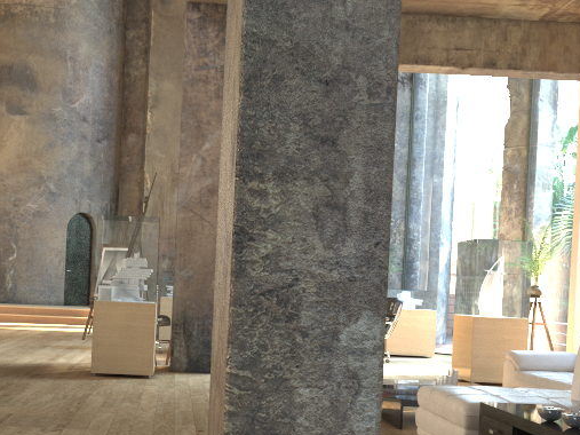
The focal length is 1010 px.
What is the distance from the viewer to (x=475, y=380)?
1072 cm

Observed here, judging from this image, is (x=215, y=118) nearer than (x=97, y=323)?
No

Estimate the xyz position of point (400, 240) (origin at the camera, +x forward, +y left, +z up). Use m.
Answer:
(17.32, -1.87, -0.41)

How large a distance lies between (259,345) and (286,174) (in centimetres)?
49

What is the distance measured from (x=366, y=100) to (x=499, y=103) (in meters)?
41.6

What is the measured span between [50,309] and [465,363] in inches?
491

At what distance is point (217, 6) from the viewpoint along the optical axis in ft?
35.0

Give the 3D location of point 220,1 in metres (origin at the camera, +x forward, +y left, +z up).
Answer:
(10.61, 0.73, 2.21)

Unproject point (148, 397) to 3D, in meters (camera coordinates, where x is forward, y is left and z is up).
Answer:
(7.79, 1.12, -1.42)

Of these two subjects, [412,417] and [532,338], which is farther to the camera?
[532,338]

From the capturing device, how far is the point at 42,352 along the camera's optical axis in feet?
40.4

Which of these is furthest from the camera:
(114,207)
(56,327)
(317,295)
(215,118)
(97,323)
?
(114,207)

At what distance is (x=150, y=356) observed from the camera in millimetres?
9441

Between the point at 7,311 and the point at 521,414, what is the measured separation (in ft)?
59.1

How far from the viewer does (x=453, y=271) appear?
3190 centimetres

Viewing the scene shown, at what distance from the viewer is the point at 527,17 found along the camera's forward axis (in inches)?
431

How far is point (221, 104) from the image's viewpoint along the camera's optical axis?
1061cm

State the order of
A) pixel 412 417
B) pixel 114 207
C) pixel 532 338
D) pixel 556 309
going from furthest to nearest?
pixel 556 309 → pixel 114 207 → pixel 532 338 → pixel 412 417

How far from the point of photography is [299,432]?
281cm

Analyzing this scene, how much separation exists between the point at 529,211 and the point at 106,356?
18.6 meters

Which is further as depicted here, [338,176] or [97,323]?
[97,323]

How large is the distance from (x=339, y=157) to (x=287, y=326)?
0.50m

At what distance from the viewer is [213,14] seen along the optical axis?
10671mm
